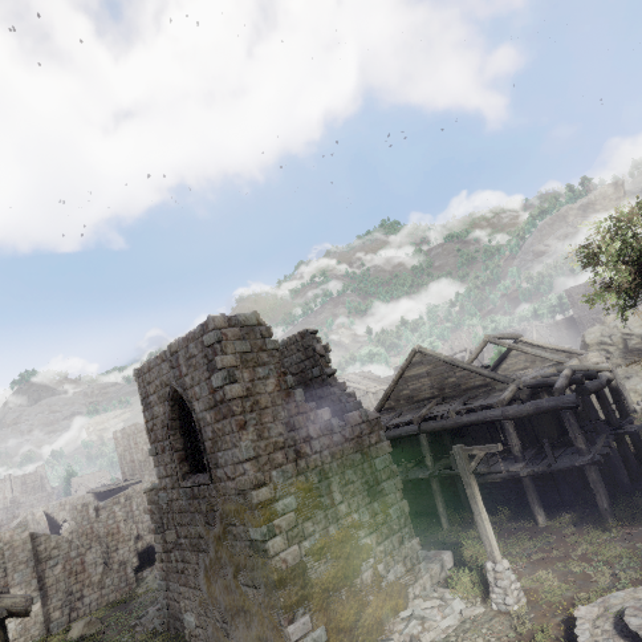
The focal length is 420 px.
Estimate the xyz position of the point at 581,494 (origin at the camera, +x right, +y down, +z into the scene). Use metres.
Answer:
(11.22, 7.65, 18.66)

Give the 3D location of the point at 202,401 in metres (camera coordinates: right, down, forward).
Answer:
(-3.56, 2.48, 12.28)

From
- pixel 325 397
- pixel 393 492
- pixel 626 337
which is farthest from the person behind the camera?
pixel 626 337

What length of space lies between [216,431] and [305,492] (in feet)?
10.1

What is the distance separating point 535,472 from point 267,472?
12.1 metres

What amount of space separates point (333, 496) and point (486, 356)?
72724 mm

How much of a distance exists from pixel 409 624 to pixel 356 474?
4.50m

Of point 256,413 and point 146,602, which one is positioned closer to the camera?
point 256,413

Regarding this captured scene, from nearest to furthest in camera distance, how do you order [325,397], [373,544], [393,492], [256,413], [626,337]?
[256,413], [373,544], [393,492], [325,397], [626,337]

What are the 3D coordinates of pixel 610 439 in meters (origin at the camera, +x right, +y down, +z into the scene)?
(11.70, 4.98, 17.73)

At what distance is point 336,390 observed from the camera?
16210 mm

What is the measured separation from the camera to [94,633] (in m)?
19.4

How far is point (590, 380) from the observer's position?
2063 centimetres

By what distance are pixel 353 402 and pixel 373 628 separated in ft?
22.9

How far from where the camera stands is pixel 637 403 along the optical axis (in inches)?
1244

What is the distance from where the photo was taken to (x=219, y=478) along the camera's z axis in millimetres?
11838

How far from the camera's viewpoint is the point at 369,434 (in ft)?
47.7

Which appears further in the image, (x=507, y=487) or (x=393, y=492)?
(x=507, y=487)

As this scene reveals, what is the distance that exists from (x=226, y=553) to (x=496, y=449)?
333 inches

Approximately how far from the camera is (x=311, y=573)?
11029 millimetres

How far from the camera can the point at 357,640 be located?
11254 millimetres

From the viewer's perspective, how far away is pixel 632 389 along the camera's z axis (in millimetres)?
33167
